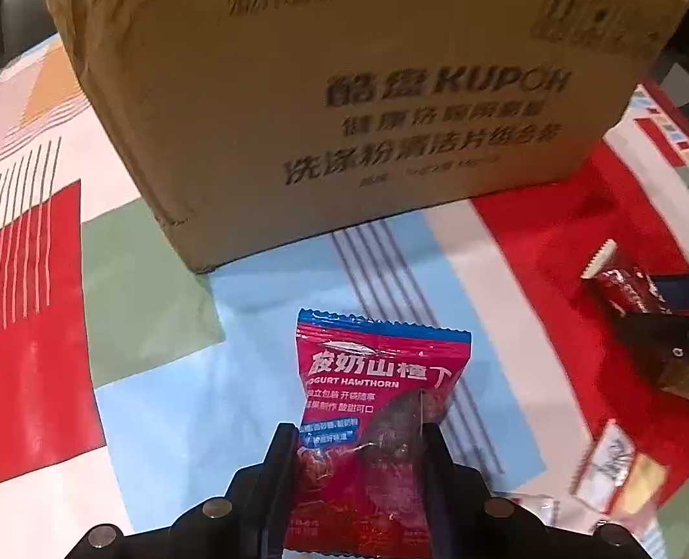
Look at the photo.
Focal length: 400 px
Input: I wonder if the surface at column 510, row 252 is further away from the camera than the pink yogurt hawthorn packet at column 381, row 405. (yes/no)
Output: yes
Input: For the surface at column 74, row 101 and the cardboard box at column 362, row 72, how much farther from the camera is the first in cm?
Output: 15.0 cm
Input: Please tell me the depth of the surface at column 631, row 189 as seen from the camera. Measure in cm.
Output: 22.9 cm
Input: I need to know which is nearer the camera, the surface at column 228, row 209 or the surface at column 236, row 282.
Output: the surface at column 228, row 209
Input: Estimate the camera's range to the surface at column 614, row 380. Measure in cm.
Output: 16.6 cm
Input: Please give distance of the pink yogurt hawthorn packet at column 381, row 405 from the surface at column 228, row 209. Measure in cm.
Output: 9.4 cm
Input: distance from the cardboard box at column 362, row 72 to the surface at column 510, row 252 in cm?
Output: 12.9 cm
